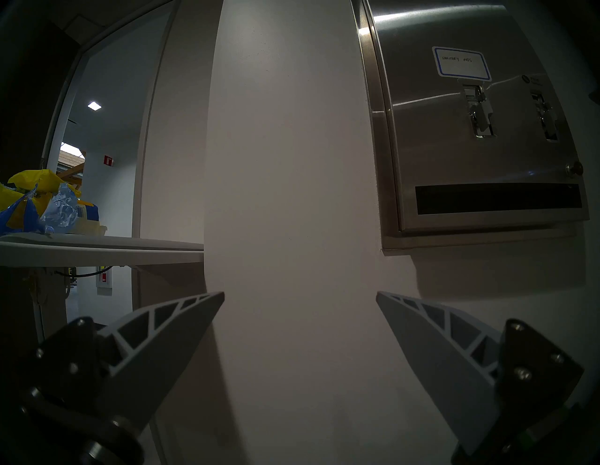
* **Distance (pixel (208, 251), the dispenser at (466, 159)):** 399 mm
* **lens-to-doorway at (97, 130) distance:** 2473 mm
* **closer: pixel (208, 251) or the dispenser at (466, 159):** the dispenser at (466, 159)
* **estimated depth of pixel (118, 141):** 2710 mm
